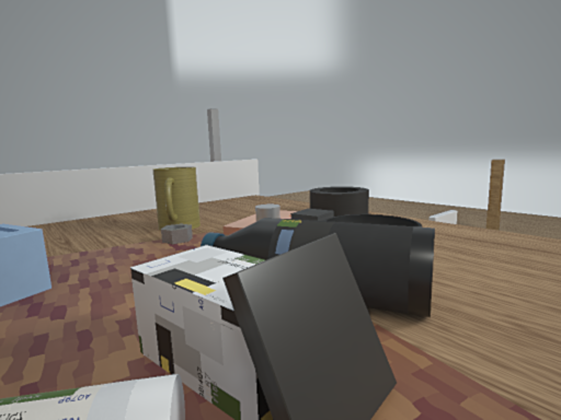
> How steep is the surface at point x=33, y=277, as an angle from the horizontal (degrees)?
90
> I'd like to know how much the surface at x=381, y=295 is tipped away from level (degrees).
70
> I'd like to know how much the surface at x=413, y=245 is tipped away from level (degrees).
39
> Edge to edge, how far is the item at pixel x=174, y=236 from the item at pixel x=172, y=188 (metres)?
0.017
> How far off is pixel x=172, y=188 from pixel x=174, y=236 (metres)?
0.102
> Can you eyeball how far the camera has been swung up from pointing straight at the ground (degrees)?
80
